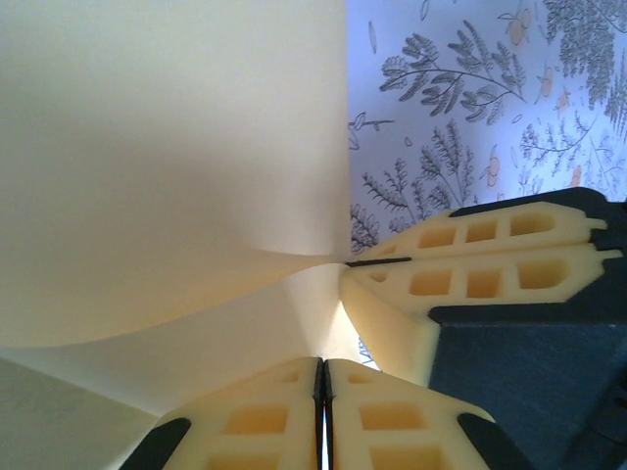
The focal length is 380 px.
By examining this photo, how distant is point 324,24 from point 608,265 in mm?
87

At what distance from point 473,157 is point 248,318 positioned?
0.121m

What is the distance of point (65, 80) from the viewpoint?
0.064m

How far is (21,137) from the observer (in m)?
0.061

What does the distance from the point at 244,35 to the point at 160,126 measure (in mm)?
29

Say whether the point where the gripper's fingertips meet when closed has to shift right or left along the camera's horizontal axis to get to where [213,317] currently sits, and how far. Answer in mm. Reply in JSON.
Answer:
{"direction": "left", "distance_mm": 27}

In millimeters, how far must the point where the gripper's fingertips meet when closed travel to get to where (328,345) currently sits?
27

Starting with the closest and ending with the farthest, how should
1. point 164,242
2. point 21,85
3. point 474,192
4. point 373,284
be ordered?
point 21,85
point 164,242
point 373,284
point 474,192

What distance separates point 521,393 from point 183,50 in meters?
0.099

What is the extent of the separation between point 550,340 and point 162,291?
78 millimetres

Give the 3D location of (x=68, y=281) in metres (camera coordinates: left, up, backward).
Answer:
(0.046, -0.008, -0.069)

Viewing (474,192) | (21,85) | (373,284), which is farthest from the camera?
(474,192)

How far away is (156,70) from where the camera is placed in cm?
7.3

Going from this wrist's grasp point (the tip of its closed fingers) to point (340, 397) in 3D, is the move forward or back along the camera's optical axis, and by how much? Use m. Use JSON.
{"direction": "back", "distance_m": 0.024}

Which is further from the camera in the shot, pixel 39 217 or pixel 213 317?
pixel 213 317

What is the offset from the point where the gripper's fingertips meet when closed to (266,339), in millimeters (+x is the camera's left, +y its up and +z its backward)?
(15, 6, -9)

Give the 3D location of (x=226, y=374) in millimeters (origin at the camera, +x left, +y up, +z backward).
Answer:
(23, -35, -95)

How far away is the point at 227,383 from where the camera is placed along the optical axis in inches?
3.77

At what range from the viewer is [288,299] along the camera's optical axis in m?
0.105

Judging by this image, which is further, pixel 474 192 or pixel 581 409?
pixel 474 192

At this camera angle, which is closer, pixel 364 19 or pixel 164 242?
pixel 164 242

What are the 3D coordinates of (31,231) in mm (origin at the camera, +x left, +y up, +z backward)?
(49, 1, -65)

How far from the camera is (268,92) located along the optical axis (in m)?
0.092

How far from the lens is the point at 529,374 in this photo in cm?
7.6

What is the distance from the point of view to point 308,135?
0.102m

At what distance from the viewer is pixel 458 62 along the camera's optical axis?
14.4 centimetres

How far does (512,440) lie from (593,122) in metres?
0.266
